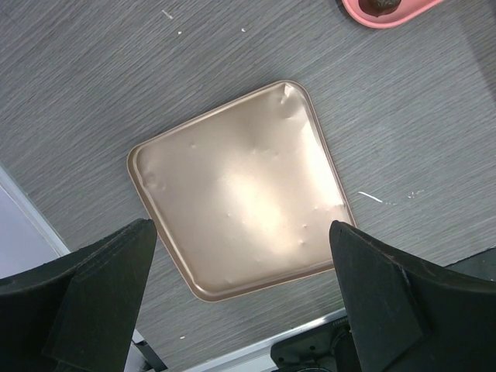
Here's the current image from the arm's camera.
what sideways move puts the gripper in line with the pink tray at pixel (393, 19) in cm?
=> 11.6 centimetres to the right, roughly.
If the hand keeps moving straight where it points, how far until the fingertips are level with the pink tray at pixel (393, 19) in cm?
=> About 16.5 centimetres.
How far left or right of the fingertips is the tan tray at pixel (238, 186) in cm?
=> It comes to 0.6 centimetres to the left.
